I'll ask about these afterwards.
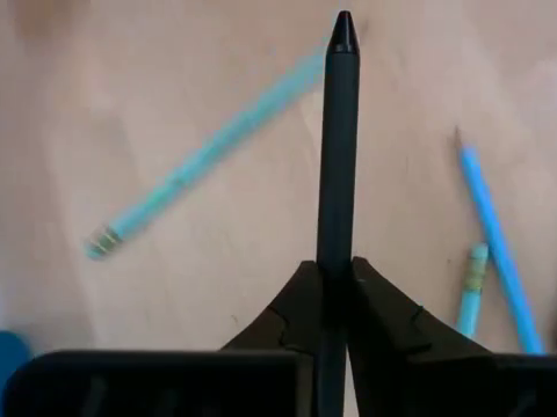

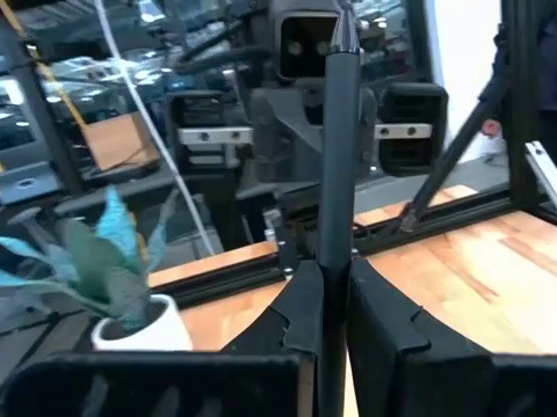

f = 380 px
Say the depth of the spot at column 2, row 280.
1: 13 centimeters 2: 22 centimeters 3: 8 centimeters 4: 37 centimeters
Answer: 4: 37 centimeters
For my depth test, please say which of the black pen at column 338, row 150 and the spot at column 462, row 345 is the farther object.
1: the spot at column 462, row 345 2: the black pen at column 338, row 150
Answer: 2: the black pen at column 338, row 150
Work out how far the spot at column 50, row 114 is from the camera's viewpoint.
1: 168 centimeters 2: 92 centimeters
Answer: 2: 92 centimeters
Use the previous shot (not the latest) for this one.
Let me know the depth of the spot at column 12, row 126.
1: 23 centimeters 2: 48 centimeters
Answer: 1: 23 centimeters
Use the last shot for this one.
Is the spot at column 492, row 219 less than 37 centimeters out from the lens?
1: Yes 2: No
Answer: 2: No
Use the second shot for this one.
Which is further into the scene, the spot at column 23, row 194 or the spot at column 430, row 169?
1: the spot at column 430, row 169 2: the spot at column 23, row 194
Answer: 2: the spot at column 23, row 194
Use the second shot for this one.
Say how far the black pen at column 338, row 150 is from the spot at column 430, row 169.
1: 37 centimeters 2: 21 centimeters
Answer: 2: 21 centimeters
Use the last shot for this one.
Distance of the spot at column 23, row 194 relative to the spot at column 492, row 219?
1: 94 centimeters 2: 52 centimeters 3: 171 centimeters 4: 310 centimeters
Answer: 3: 171 centimeters
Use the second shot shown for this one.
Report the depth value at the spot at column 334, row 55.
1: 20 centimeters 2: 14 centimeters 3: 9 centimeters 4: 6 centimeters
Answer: 3: 9 centimeters
